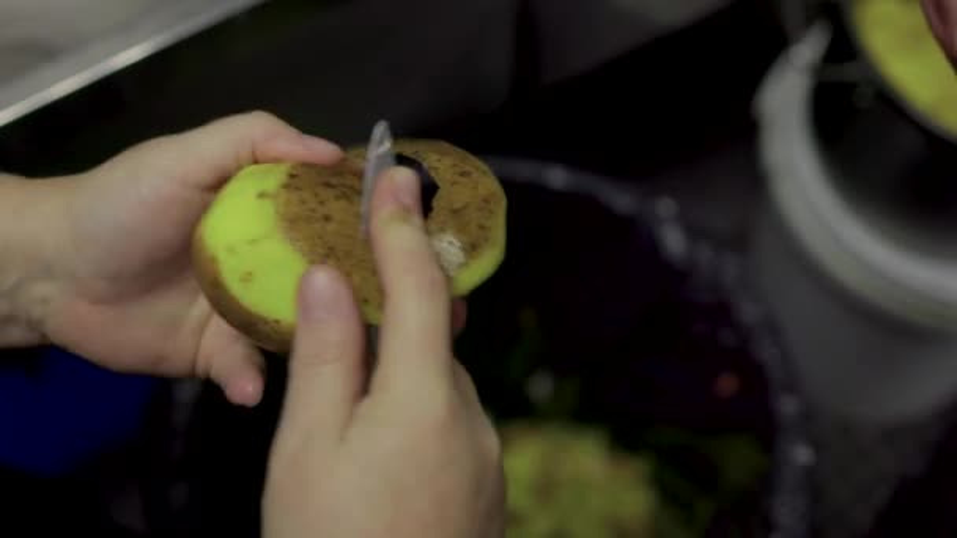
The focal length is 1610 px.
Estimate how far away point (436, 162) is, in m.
0.56
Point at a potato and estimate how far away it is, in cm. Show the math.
Location: (331, 233)
Edge pixels: (195, 265), (504, 198)
Apparent span = √((504 − 195)² + (265 − 198)²) = 316 px
Actual span ≈ 10.5 cm
Distance from the camera = focal length × actual span ÷ apparent span = 1610 × 10.5 ÷ 316 = 53.5 cm
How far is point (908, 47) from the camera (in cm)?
76.4
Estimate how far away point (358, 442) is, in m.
0.49
